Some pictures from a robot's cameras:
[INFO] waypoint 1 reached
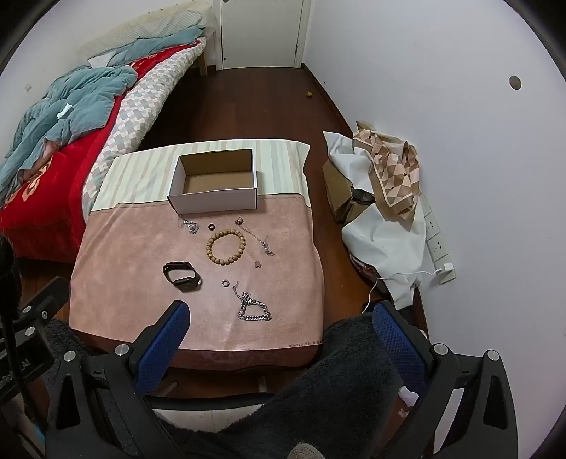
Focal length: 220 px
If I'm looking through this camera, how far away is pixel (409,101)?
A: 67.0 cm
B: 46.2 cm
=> A
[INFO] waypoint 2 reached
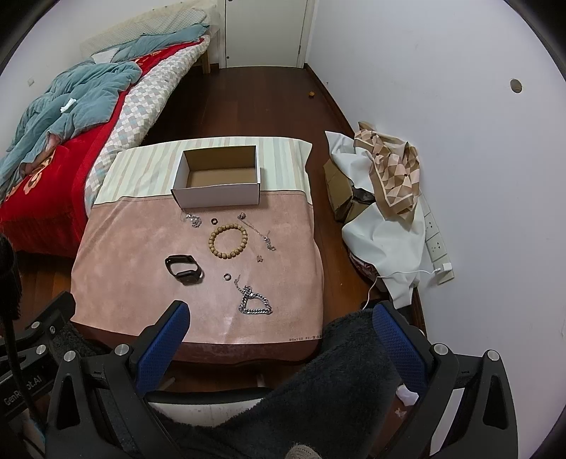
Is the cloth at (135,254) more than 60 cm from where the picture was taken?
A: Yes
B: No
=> B
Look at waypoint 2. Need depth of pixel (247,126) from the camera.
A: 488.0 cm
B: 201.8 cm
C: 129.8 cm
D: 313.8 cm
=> C
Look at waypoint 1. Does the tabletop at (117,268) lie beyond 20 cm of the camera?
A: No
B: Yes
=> B
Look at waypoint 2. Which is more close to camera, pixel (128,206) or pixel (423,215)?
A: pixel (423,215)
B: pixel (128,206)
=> B
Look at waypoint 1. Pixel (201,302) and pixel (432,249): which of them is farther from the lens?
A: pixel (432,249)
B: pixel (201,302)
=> A
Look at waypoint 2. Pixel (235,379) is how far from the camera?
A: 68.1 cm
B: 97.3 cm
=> A
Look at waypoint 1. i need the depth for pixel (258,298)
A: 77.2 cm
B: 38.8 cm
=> B
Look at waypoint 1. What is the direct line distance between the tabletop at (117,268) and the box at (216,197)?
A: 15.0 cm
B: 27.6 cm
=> B
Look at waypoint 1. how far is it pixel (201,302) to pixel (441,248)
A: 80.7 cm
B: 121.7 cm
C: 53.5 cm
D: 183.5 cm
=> A
